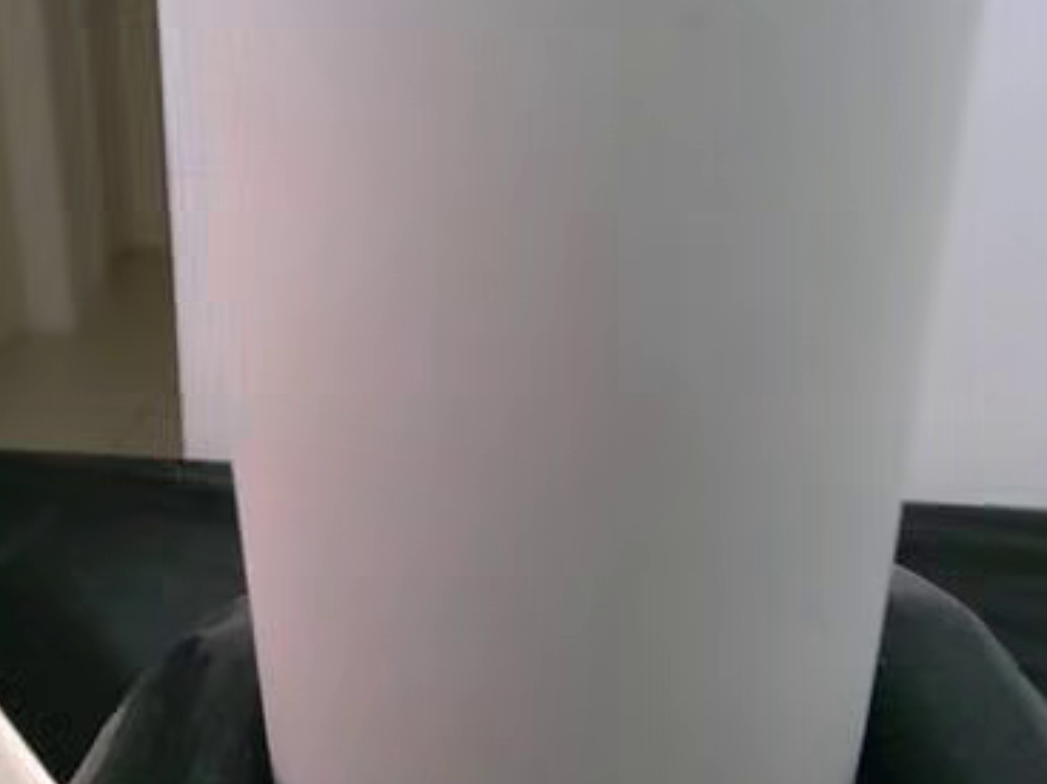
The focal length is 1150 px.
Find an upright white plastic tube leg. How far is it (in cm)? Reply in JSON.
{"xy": [566, 420], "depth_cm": 5.3}
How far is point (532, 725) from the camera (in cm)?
5.6
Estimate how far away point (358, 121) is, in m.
0.053
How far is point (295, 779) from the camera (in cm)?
6.5
